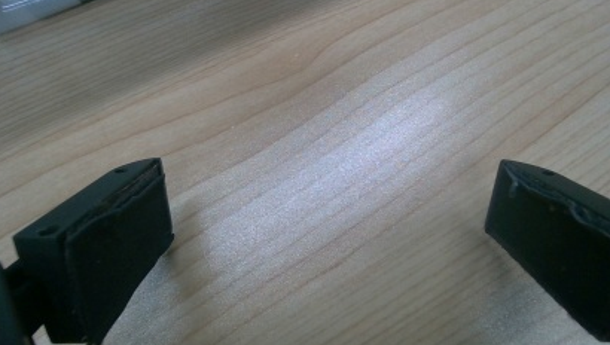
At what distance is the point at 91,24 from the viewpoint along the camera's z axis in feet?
0.442

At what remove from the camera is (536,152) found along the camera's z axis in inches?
4.46

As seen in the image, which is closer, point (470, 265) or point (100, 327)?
point (100, 327)

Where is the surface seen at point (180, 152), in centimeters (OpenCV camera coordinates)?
(-4.3, -0.7, 11.2)

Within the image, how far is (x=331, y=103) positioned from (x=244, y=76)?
0.116ft

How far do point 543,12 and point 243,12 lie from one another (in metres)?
0.132

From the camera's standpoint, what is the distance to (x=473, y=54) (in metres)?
0.131

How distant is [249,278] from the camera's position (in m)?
0.095

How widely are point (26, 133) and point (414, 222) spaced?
0.138m

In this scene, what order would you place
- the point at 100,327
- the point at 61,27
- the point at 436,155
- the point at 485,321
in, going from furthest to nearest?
the point at 61,27 → the point at 436,155 → the point at 485,321 → the point at 100,327

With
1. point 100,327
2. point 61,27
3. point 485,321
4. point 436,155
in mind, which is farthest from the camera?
point 61,27

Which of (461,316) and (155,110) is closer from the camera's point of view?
(461,316)

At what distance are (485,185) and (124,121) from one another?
12.9 centimetres

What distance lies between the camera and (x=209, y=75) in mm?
125

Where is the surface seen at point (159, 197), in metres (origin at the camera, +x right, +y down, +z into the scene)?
(-0.036, 0.006, 0.080)

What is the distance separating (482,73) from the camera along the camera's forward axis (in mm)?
127

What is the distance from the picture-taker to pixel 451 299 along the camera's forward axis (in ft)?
0.306

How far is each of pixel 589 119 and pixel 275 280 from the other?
0.422 ft

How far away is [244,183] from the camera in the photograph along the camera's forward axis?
107mm

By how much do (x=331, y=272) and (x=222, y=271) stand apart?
0.106 feet

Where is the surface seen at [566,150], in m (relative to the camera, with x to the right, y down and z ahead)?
(0.093, -0.008, 0.114)

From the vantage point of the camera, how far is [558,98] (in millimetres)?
123

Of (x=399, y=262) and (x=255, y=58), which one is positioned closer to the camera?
(x=399, y=262)
